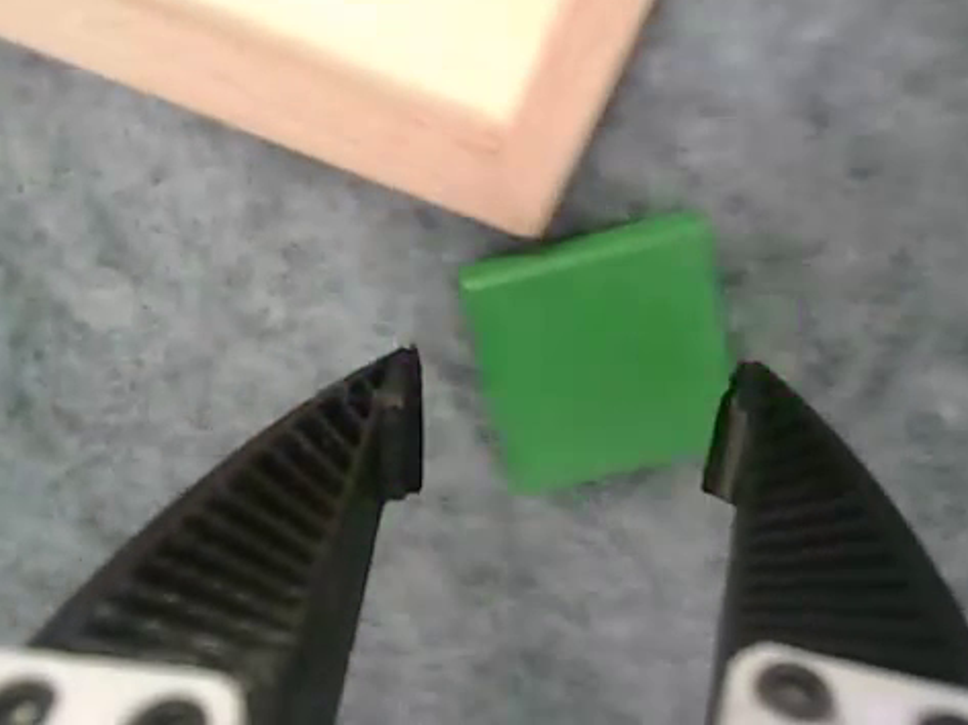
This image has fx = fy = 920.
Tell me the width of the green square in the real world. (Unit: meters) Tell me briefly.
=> 0.03 m or so.
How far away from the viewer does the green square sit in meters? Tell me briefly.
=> 0.13 m, roughly.
